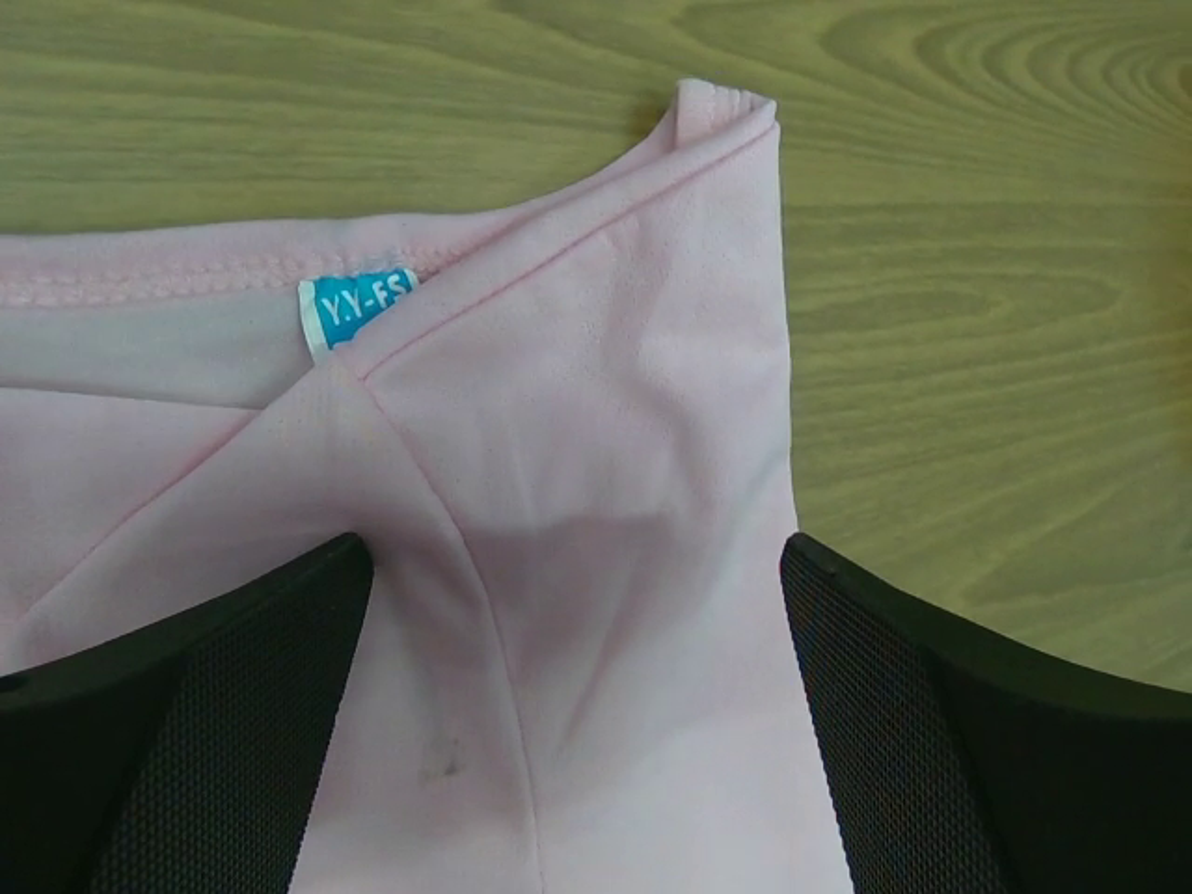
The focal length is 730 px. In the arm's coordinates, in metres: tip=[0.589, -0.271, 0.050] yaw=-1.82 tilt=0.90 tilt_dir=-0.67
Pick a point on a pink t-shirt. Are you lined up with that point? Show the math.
Pink t-shirt: pixel (548, 438)
Spot straight below the gripper: (541, 535)
Offset right in the picture ≈ 0.002 m
Offset up in the picture ≈ 0.022 m
Picture right, in the arm's axes = (cos(yaw), sin(yaw)) = (cos(-1.82), sin(-1.82)) = (-0.247, -0.969)
Picture up, in the arm's axes = (-sin(yaw), cos(yaw)) = (0.969, -0.247)
Move = offset right · picture right + offset up · picture up = 0.002 · (-0.247, -0.969) + 0.022 · (0.969, -0.247) = (0.021, -0.007) m
Target = tip + move = (0.589, -0.271) + (0.021, -0.007) = (0.610, -0.278) m
Length of the move = √(0.021² + (-0.007)²) = 0.022 m
Lined up (within 0.02 m)? 0.022 ≥ 0.02, so no
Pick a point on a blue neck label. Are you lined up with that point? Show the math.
Blue neck label: pixel (338, 306)
Spot straight below the gripper: (541, 535)
Offset right in the picture ≈ -0.041 m
Offset up in the picture ≈ 0.048 m
Picture right, in the arm's axes = (cos(yaw), sin(yaw)) = (cos(-1.82), sin(-1.82)) = (-0.247, -0.969)
Picture up, in the arm's axes = (-sin(yaw), cos(yaw)) = (0.969, -0.247)
Move = offset right · picture right + offset up · picture up = -0.041 · (-0.247, -0.969) + 0.048 · (0.969, -0.247) = (0.057, 0.028) m
Target = tip + move = (0.589, -0.271) + (0.057, 0.028) = (0.646, -0.243) m
Length of the move = √(0.057² + 0.028²) = 0.064 m
Lined up (within 0.02 m)? 0.064 ≥ 0.02, so no
